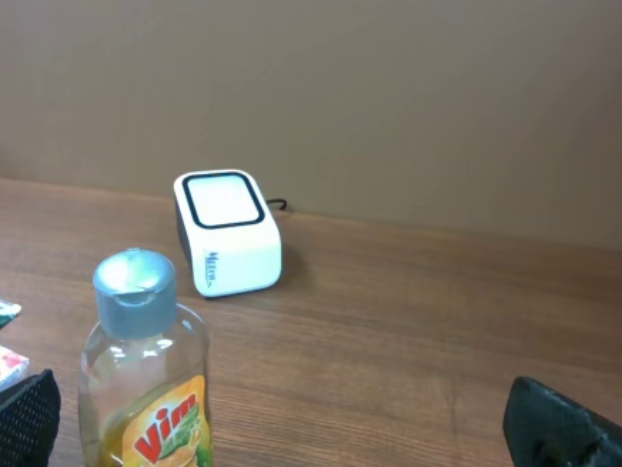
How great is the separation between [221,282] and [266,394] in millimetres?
135

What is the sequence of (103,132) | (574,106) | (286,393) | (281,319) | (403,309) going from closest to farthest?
(286,393)
(281,319)
(403,309)
(574,106)
(103,132)

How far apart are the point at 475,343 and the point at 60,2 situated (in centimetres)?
61.6

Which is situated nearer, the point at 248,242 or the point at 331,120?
the point at 248,242

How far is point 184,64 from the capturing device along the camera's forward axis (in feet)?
1.88

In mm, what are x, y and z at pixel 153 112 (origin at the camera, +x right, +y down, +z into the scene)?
(-212, -163, 605)

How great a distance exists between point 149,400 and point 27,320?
0.902 feet

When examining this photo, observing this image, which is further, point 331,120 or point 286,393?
point 331,120

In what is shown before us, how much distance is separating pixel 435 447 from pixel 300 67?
16.96 inches

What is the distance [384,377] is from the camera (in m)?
0.37

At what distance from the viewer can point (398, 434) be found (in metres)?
0.32

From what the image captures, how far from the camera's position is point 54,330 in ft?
1.26

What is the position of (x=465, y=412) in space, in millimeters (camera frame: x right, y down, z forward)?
(113, 131, 346)

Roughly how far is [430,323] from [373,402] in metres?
0.12

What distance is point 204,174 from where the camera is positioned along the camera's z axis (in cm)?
49.3

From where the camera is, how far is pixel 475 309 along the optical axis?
1.531 ft

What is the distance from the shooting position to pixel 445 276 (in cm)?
51.9

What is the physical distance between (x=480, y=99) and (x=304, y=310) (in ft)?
1.06

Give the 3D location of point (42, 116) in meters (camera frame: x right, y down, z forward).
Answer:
(-0.382, -0.166, 0.628)

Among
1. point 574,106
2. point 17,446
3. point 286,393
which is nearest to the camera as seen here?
point 17,446

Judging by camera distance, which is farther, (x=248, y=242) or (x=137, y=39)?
(x=137, y=39)

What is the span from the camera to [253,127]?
59.8 cm

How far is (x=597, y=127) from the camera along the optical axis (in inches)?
21.57
